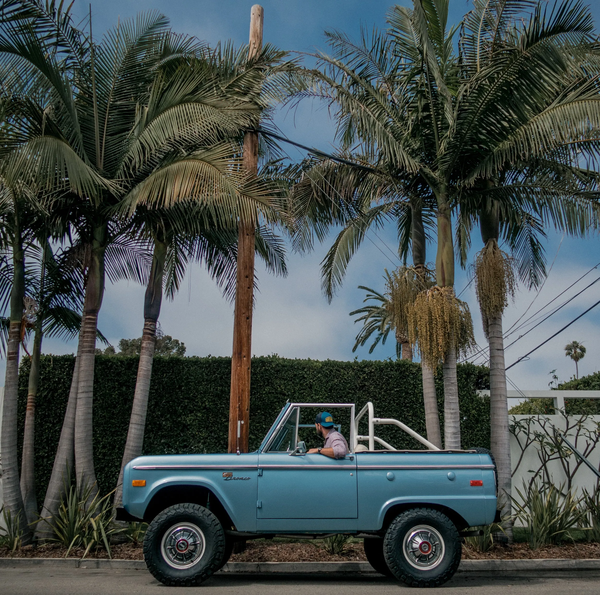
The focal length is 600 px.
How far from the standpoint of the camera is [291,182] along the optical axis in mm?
12219

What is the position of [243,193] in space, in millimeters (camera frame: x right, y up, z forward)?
(-837, 1546, 8992)

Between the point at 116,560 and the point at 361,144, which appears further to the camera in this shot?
the point at 361,144

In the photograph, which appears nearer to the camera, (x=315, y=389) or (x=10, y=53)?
(x=10, y=53)

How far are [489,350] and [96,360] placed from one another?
6915 millimetres

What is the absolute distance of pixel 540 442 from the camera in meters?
10.9

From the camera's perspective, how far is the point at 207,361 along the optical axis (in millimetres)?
11141

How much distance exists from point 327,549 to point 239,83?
7.61m

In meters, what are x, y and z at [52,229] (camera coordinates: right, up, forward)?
(-4.21, 1.15, 10.26)

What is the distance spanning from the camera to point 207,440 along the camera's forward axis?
10852mm

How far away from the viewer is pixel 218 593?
20.0 ft

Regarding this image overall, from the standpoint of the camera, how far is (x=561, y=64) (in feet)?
30.7

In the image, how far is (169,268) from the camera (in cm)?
1212

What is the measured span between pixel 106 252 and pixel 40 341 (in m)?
2.03

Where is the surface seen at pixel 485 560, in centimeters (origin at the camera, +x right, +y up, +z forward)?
(250, -354, 812)

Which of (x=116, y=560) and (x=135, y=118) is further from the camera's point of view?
(x=135, y=118)

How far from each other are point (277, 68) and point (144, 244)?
3987 millimetres

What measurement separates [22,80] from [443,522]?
8765 mm

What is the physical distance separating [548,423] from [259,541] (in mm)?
5823

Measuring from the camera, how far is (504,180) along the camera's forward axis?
1049 cm

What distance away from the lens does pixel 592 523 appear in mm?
9562
